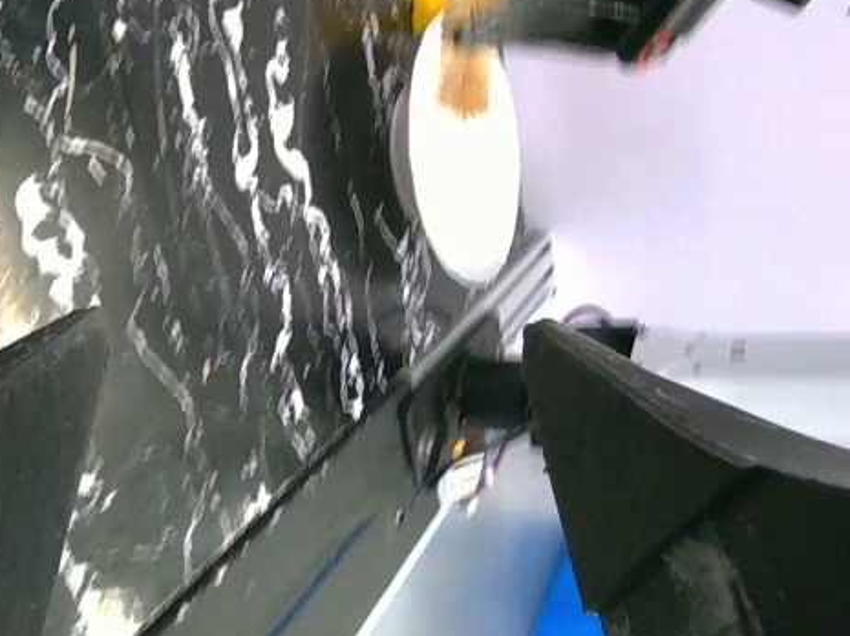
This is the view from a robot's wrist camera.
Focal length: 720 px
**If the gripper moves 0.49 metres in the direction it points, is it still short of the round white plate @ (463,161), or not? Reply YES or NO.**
NO

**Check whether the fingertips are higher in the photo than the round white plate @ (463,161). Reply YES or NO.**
NO

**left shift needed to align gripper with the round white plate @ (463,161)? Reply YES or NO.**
NO

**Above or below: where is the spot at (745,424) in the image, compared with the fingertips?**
below

